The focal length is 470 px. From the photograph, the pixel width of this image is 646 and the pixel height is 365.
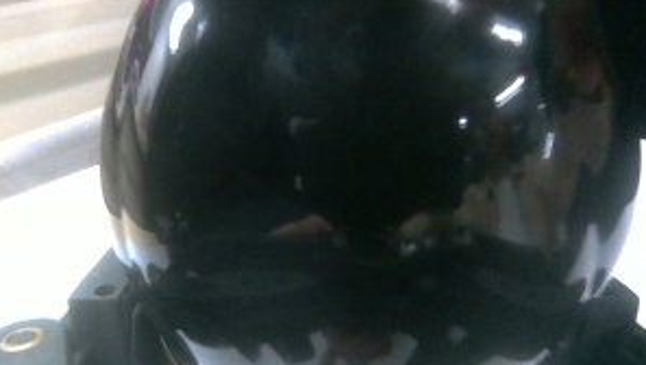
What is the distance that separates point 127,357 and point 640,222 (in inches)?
13.52

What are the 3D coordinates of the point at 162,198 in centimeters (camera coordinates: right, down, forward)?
(-2.1, 0.2, 6.1)

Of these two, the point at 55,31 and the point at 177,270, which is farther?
the point at 55,31

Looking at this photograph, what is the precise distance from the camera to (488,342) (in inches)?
2.46

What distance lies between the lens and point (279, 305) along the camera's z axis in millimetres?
60

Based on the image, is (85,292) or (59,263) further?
(59,263)

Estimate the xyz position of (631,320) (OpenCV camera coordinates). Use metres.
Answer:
(0.048, 0.022, 0.076)

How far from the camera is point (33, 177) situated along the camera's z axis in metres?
1.570

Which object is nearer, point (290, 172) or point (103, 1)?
point (290, 172)

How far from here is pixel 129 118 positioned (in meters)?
0.062

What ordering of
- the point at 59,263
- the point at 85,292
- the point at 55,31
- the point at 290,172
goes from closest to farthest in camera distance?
the point at 290,172
the point at 85,292
the point at 59,263
the point at 55,31

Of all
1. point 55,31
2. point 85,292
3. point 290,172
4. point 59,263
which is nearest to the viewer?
point 290,172

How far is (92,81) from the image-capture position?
1.421 m

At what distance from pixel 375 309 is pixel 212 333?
0.080ft

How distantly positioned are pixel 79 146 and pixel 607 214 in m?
1.954

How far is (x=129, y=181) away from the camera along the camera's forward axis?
0.064m

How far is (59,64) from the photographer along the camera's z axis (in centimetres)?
132.3

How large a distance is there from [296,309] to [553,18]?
0.045 m

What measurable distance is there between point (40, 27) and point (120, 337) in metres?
1.452

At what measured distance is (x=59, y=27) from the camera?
1.285 m

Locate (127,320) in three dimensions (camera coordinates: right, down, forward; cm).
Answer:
(-3.2, 2.3, 7.4)

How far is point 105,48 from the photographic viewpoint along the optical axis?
141.8 cm

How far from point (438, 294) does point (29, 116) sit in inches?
59.92
